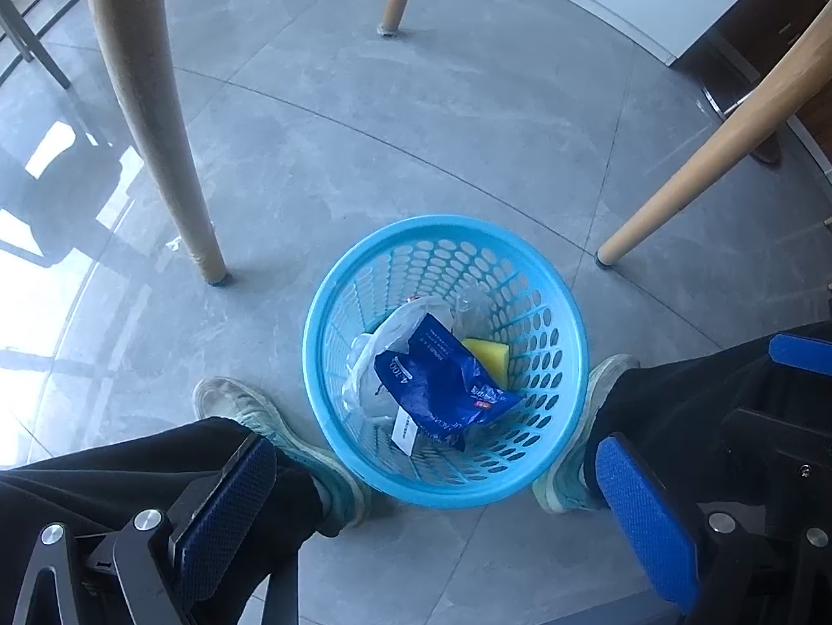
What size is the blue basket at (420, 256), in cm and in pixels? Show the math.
Real size ≈ 26.7 cm
Edges: (432, 216), (458, 507)
Apparent size = √((458 - 432)² + (507 - 216)²) = 292 px
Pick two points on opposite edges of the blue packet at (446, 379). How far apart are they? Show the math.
Real size ≈ 9.1 cm
Edges: (410, 416), (471, 354)
Apparent size = √((471 - 410)² + (416 - 354)²) = 87 px
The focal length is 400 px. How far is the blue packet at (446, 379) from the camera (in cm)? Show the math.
Depth = focal length · real size / apparent size = 400 · 9.1 / 87 = 41.8 cm
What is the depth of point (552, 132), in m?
0.730
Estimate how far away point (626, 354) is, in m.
0.630
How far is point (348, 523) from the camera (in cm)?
45.5
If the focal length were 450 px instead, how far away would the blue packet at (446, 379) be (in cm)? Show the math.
Depth = focal length · real size / apparent size = 450 · 9.1 / 87 = 47.1 cm
